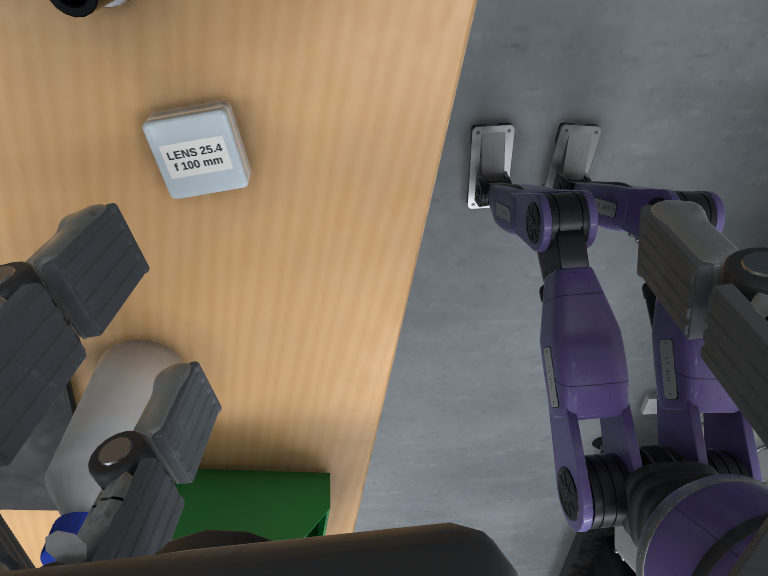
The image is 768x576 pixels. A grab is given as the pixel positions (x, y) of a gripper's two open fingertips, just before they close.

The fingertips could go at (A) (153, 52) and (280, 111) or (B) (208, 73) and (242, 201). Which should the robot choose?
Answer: B

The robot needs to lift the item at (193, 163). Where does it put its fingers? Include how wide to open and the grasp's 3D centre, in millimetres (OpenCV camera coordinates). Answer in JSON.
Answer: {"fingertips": [[145, 156], [258, 136]], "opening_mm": 75, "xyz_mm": [-118, -92, 363]}

